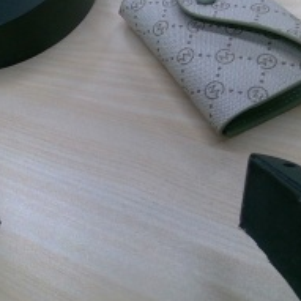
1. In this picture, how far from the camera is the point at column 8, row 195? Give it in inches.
~6 in.
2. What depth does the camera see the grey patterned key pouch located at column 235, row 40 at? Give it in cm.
~17 cm.
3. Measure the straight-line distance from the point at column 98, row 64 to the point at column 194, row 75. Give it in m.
~0.06 m.
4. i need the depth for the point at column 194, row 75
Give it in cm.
~17 cm.
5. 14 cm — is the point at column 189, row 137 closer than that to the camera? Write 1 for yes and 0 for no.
0
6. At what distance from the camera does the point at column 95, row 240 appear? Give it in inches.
~6 in.
